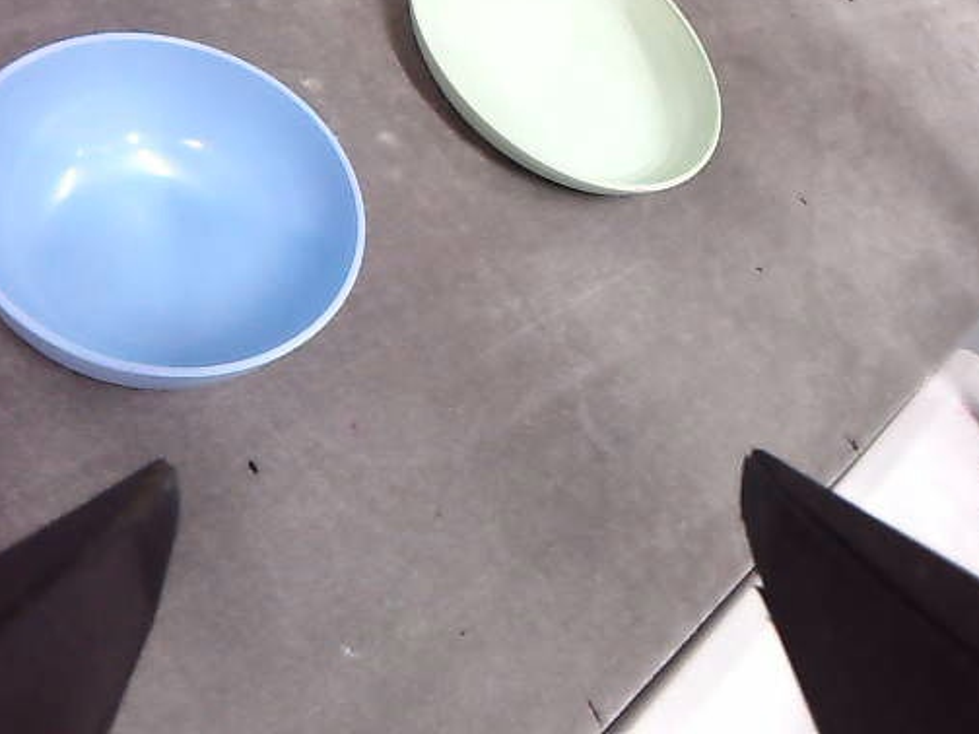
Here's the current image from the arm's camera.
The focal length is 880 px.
* **the green plate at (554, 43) depth from viewpoint:** 0.521 metres
* **Cam-frame gripper up/down to face the green plate:** up
* **the blue bowl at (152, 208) left or right of hand:** left
* **the blue bowl forward separation from the jaw tips along the gripper's pointing direction:** 0.226 metres
* **the green plate left-right relation to gripper:** right
